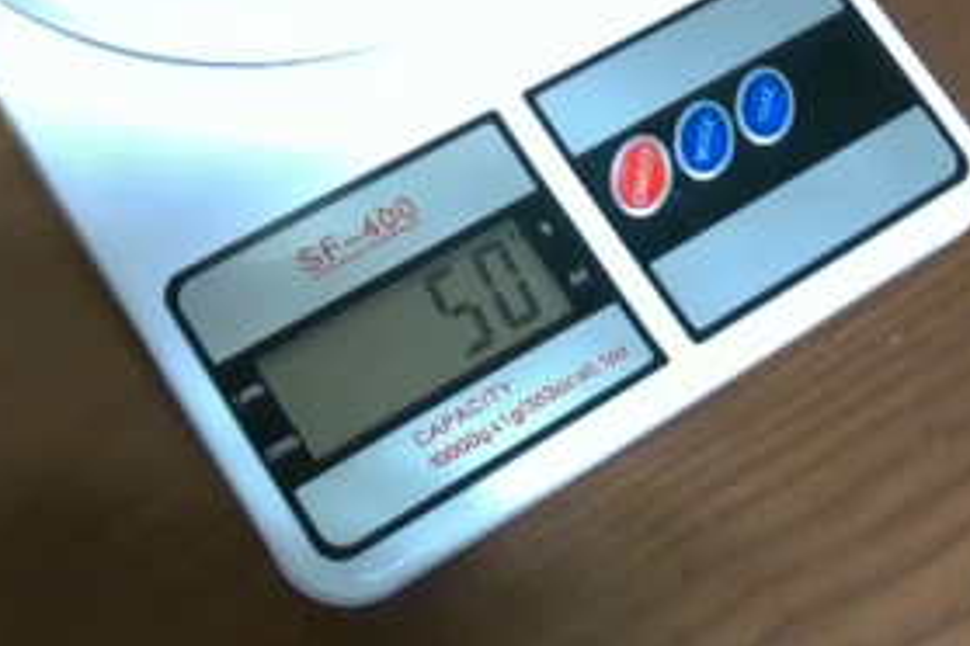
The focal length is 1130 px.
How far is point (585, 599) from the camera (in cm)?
19.3
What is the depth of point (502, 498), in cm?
18.4
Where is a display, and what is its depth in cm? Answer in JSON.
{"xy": [478, 300], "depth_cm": 19.1}
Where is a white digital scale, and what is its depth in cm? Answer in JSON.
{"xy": [485, 168], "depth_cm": 19.7}
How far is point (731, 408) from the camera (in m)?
0.206
